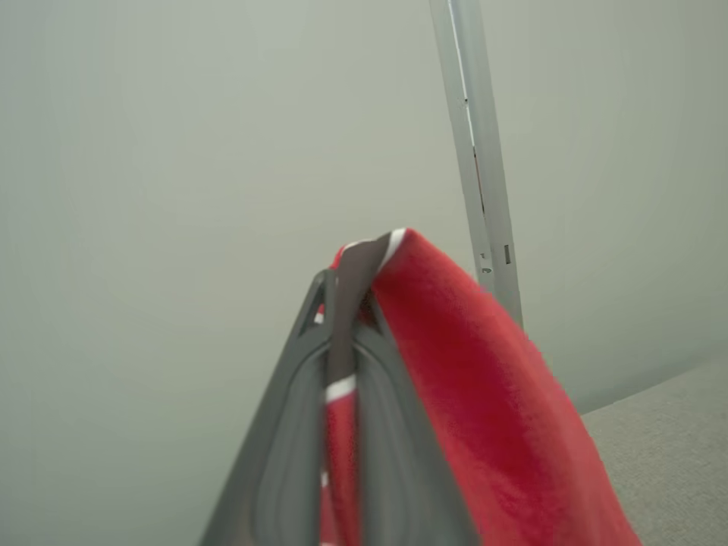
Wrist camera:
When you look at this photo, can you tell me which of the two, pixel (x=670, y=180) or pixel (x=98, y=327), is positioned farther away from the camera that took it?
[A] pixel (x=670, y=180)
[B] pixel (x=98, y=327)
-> A
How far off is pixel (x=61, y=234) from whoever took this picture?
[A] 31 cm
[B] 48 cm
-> B
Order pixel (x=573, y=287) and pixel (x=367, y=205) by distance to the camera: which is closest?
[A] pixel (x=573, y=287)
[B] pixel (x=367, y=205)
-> B
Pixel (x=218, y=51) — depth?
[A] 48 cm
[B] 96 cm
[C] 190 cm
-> A
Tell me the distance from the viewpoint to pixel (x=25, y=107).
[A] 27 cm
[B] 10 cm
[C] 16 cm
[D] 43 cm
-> D
